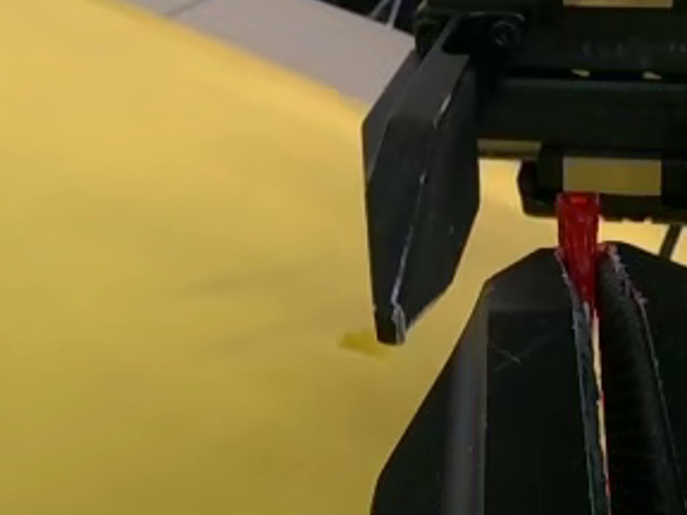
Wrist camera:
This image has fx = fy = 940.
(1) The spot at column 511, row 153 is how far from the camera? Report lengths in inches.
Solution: The spot at column 511, row 153 sits about 6.8in away.
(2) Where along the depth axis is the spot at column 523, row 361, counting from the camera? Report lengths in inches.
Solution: About 2.8in from the camera.
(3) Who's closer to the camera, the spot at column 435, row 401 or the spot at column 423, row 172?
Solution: It's the spot at column 435, row 401.
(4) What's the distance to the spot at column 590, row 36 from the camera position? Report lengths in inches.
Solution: It's about 6.1in away.
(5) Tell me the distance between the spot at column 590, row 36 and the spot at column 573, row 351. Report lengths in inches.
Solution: ~3.9in
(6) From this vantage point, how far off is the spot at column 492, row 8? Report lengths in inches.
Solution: I'd estimate 6.3in.
